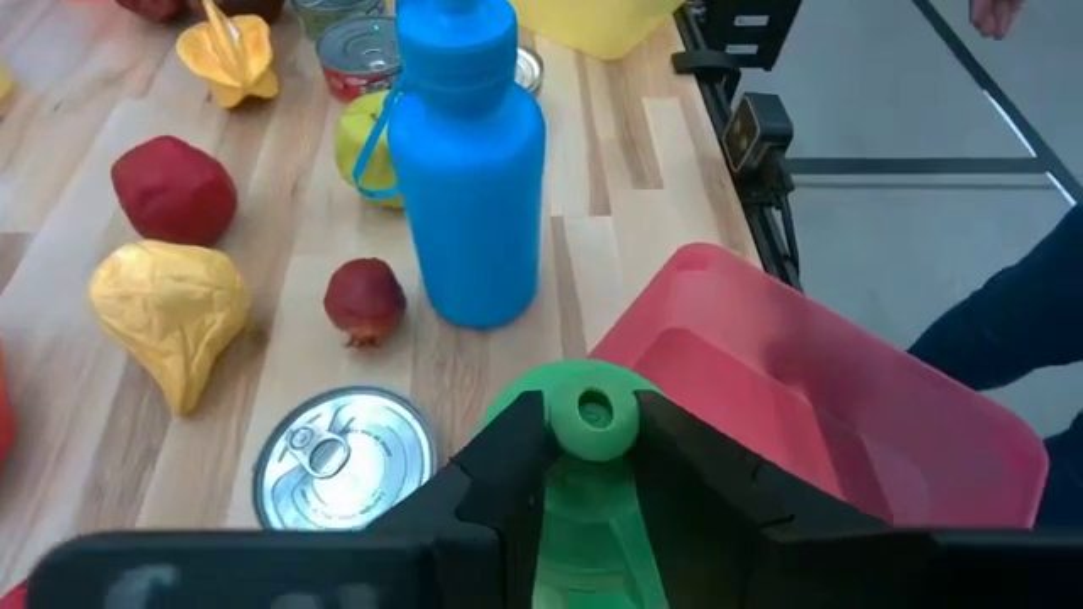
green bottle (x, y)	<584, 466>
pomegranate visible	yep
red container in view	yep
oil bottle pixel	can't see any oil bottle
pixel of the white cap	white cap not found
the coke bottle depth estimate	no coke bottle in this image
